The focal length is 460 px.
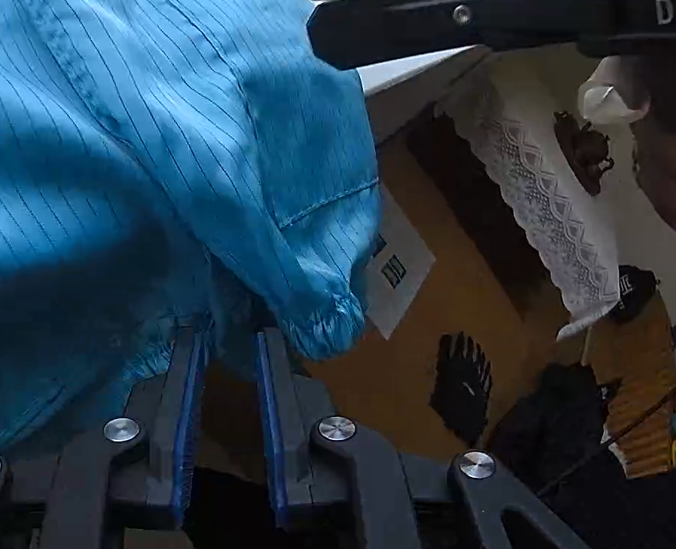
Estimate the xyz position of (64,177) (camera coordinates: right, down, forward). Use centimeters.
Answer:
(-7.2, -2.5, 10.4)

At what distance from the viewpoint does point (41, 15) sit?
0.349ft

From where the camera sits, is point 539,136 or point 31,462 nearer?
point 31,462

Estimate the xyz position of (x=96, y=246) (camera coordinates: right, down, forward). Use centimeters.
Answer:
(-6.3, -0.6, 10.9)

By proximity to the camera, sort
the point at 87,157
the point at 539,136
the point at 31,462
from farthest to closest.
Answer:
the point at 539,136 > the point at 87,157 > the point at 31,462

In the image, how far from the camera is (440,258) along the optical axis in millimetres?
1128

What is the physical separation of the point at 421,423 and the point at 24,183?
888 millimetres

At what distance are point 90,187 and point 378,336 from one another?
0.807 m

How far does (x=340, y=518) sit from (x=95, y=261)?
8.9 cm

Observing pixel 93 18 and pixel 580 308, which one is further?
pixel 580 308

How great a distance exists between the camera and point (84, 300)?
115mm

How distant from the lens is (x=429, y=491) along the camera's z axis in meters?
0.079

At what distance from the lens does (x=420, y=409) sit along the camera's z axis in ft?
2.938

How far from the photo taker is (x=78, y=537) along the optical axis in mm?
53

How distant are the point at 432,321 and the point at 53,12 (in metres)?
0.978

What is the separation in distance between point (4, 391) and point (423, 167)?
1.223m

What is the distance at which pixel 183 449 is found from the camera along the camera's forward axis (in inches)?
3.22

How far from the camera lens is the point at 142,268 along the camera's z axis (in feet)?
0.416

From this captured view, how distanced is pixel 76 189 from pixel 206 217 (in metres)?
0.038

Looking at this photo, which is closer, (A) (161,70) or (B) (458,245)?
(A) (161,70)

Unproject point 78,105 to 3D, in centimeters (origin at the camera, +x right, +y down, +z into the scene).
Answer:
(-7.4, -4.8, 11.1)

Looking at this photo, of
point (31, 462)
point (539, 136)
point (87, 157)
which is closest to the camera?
point (31, 462)

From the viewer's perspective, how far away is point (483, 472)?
79mm
